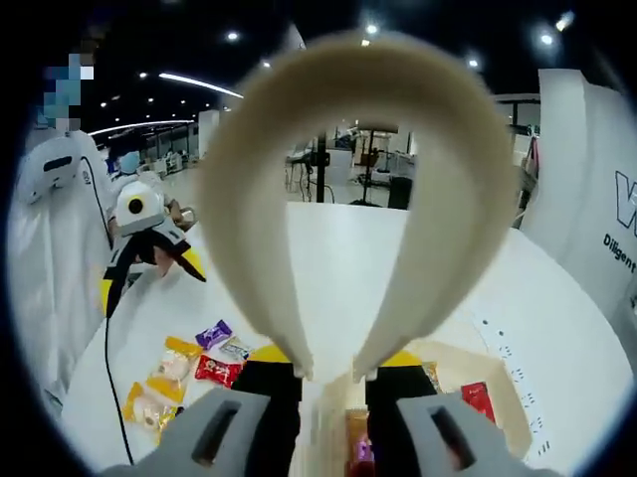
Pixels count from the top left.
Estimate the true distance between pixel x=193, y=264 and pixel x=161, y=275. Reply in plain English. The distance separating pixel x=193, y=264 and pixel x=161, y=275 is roughly 123 millimeters.
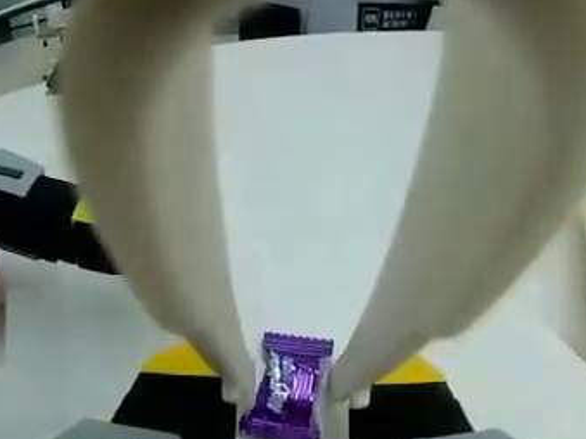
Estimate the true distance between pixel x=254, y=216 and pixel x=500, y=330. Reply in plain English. The distance separating pixel x=254, y=216 and pixel x=500, y=330 is roughly 144 millimeters.
